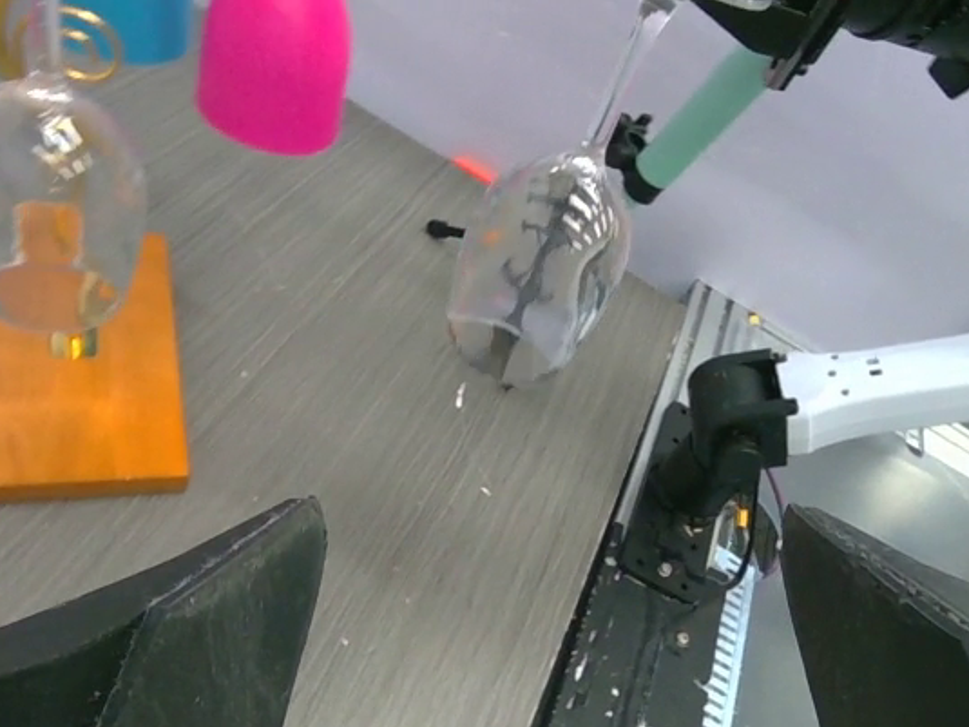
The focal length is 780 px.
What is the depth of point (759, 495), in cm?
72.3
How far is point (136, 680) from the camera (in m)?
0.08
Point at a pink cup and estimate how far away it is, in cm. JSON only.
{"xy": [278, 22], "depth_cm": 40.0}
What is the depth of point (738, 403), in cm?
55.1
